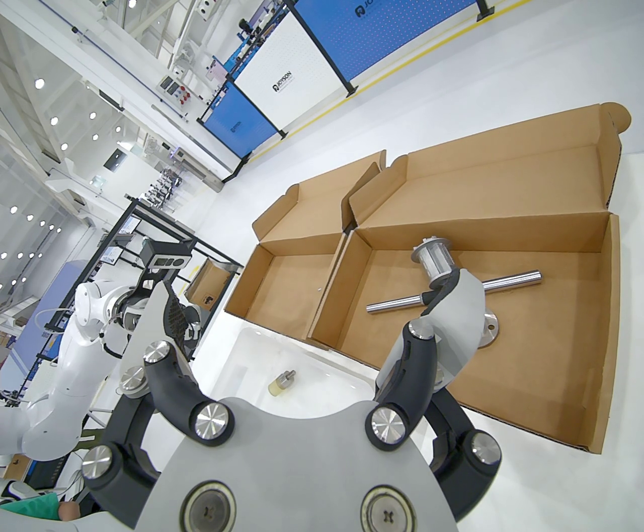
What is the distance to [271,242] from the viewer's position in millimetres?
639

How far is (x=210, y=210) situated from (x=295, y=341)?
4299 mm

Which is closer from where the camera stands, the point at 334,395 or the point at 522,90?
the point at 334,395

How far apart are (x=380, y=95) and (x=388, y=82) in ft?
0.662

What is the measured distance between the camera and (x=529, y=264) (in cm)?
29.8

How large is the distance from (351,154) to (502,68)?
116.4cm

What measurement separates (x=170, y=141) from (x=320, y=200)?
11.837ft

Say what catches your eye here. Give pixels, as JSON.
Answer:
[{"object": "clear tray", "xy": [251, 347]}]

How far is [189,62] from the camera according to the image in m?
4.101

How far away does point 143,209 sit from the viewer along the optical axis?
1313 mm

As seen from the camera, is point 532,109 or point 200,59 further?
point 200,59

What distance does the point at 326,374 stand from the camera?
0.415 metres

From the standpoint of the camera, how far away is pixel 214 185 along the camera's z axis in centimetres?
406.9

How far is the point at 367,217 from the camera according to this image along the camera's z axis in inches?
18.19

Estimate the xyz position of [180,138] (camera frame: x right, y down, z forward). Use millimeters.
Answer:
(-1888, -1619, 3189)

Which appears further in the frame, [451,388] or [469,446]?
[451,388]

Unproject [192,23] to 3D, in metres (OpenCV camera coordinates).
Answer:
(-2.178, -4.016, 3.830)

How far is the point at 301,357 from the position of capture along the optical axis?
0.468 m
